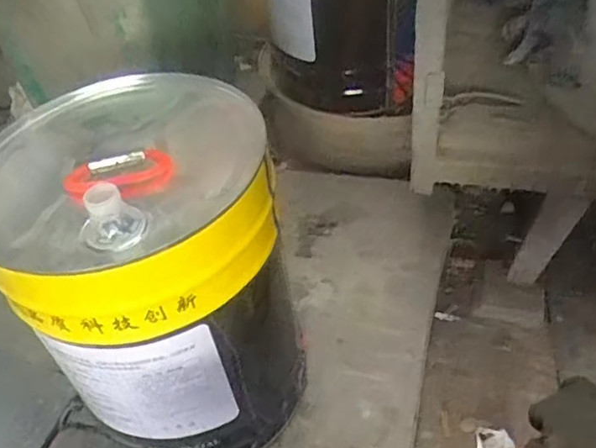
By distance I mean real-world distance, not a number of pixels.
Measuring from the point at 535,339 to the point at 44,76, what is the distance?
832 mm

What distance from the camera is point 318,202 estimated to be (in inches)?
37.47

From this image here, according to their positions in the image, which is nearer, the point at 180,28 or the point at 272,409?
the point at 272,409

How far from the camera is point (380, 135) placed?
3.055ft

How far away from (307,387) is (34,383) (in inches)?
13.66

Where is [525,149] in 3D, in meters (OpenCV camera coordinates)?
(0.259, -0.085, 0.693)

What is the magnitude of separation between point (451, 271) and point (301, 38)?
1.293ft

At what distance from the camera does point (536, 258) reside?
784mm

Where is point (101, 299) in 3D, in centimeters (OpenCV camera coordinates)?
(-14.4, 5.5, 42.7)

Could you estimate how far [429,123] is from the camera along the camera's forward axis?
0.70 m

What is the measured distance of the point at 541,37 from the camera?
0.80m

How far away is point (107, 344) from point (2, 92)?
920 mm

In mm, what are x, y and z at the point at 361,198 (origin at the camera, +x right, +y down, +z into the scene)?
(96, -38, 908)

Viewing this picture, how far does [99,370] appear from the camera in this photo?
0.50m

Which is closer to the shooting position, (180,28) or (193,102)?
(193,102)

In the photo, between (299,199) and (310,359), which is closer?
(310,359)

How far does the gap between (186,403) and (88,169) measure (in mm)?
226

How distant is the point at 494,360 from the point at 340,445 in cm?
24.7

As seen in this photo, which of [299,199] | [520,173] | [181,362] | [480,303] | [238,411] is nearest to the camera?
[181,362]

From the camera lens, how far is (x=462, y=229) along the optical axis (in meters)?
0.97

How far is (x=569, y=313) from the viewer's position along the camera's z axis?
0.78m

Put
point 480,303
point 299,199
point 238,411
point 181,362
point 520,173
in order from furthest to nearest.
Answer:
point 299,199 → point 480,303 → point 520,173 → point 238,411 → point 181,362

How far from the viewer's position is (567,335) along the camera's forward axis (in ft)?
2.55
